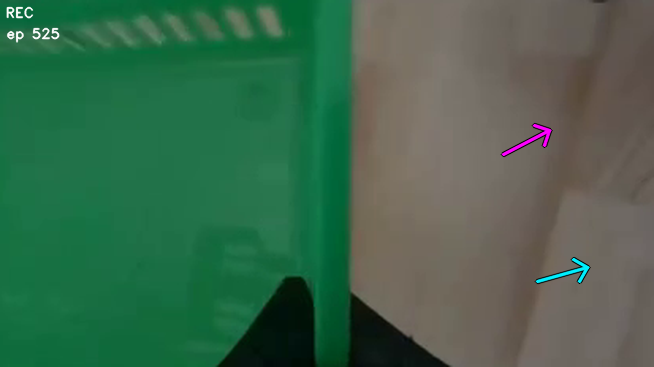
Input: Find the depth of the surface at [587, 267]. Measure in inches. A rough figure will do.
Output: 12
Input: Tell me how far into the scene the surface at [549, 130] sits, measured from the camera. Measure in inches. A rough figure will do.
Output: 12
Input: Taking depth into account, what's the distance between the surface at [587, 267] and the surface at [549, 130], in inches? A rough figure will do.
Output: 3
